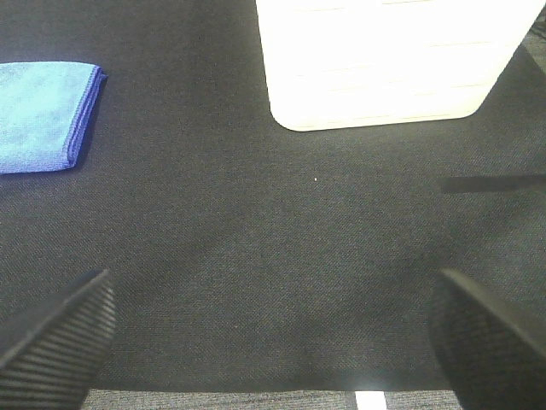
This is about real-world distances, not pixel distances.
- distance from the spot at column 382, row 224 to the spot at column 162, row 122: 24.8 cm.
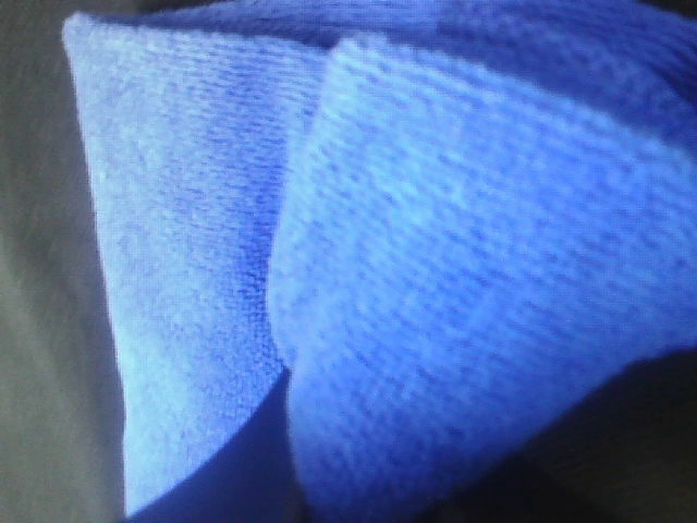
- distance from the spot at column 59, row 84 to the spot at column 61, row 120: 0.9 cm.
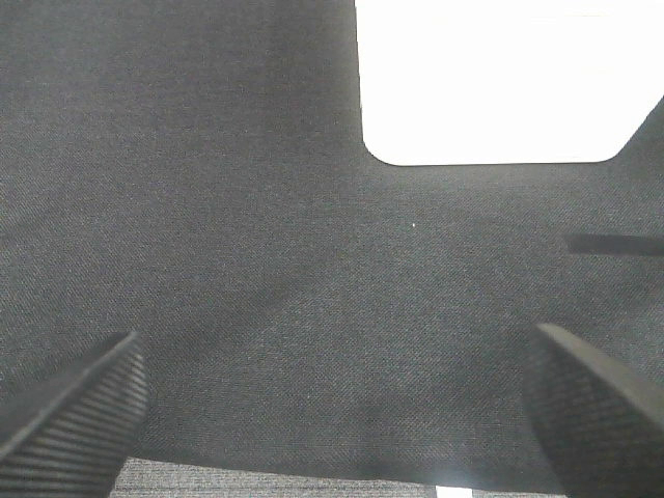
- distance from the spot at column 471, row 360 to the spot at column 57, row 205: 32.9 cm.
